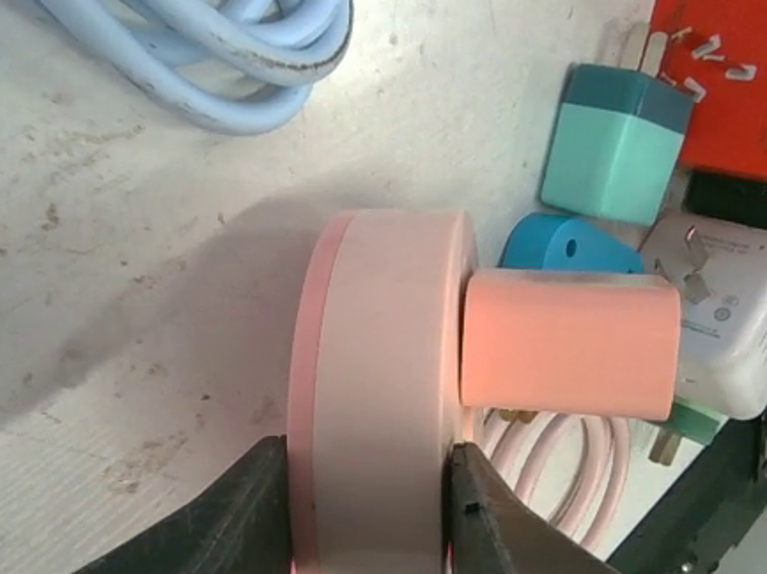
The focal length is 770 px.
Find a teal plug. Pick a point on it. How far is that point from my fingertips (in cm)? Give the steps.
Where the fingertips would meet: pixel (371, 454), depth ≈ 14.9 cm
Teal plug: pixel (624, 114), depth ≈ 23.1 cm
Ahead = object depth - fingertip depth = 23.1 - 14.9 = 8.2 cm
Right of the fingertips ≈ 7.4 cm
Down from the fingertips ≈ -9.4 cm
Straight-line distance = √(ahead² + right² + down²) = √(8.2² + 7.4² + (-9.4)²) = 14.5 cm
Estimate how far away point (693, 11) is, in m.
0.252
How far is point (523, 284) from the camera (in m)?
0.149
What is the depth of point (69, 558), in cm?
18.1
